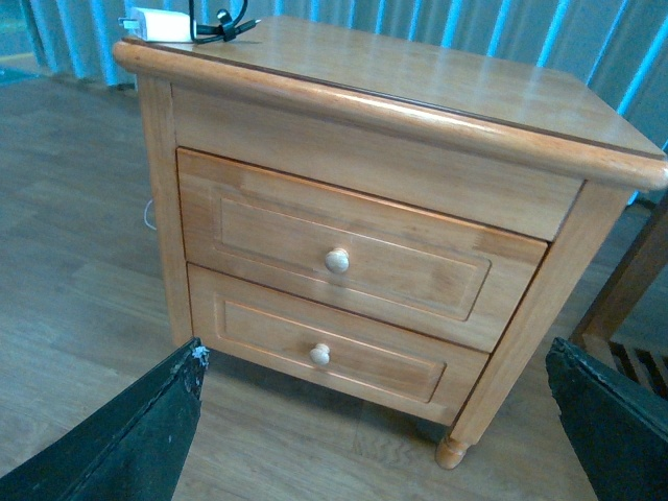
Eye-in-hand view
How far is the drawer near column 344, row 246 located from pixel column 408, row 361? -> 17.3 centimetres
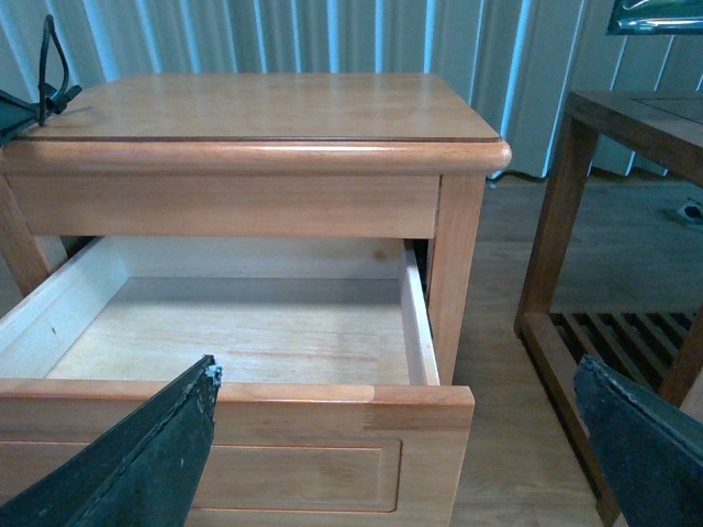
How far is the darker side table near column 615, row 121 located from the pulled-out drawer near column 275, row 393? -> 55.0 centimetres
